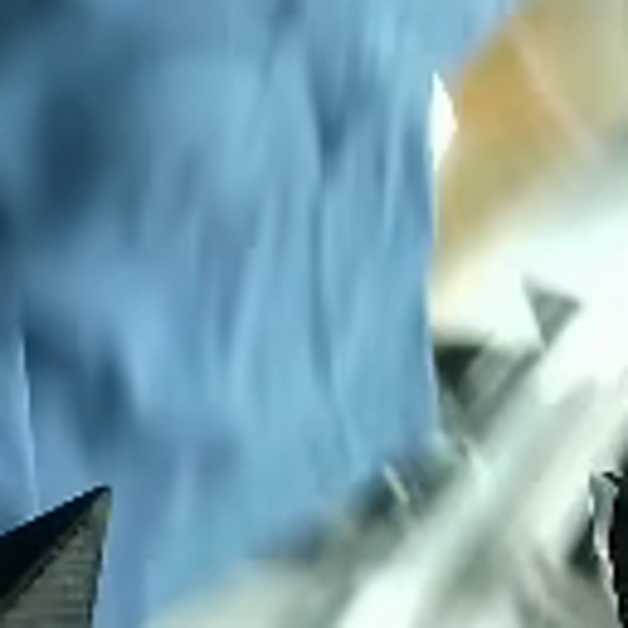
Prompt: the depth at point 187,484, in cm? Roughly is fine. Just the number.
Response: 39

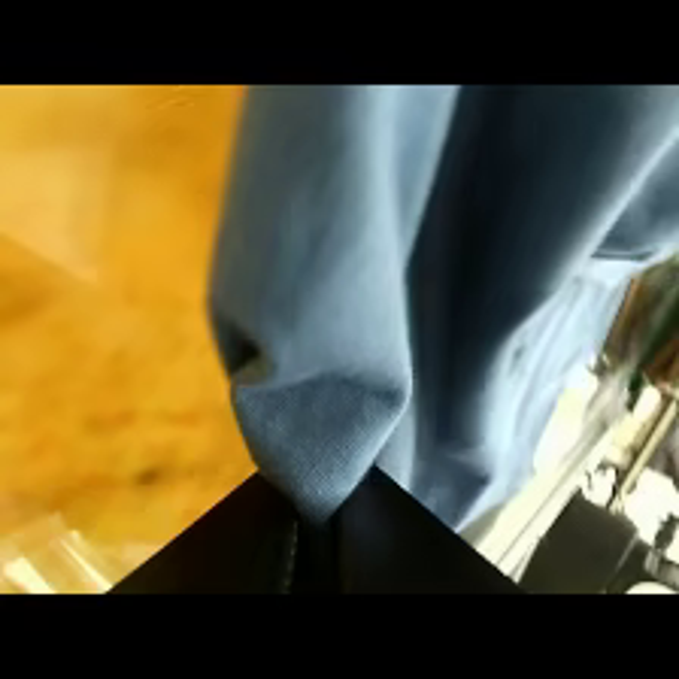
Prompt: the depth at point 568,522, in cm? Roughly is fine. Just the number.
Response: 70

